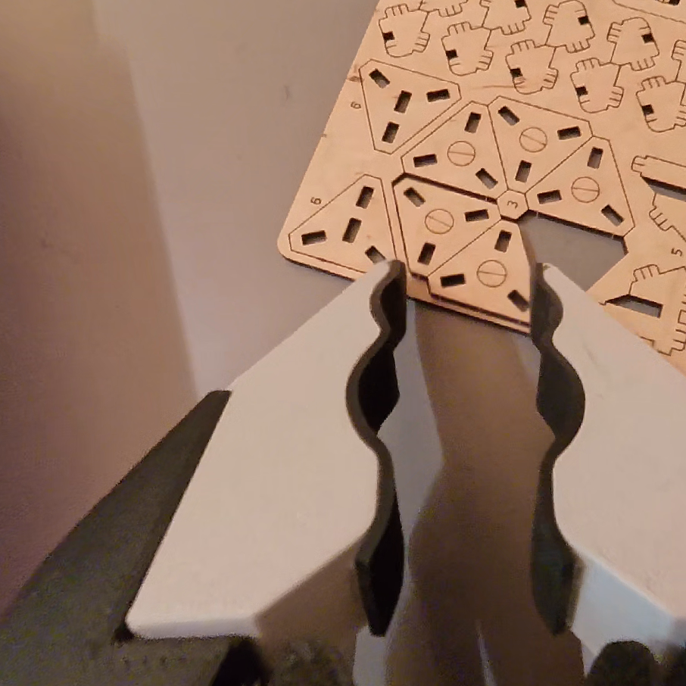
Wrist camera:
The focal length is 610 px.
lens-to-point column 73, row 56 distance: 20cm
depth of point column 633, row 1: 16cm
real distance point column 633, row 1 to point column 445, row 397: 13cm
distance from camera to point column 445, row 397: 15cm
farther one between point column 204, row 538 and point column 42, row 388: point column 42, row 388
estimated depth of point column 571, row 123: 16cm
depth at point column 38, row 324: 18cm
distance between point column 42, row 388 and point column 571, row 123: 16cm
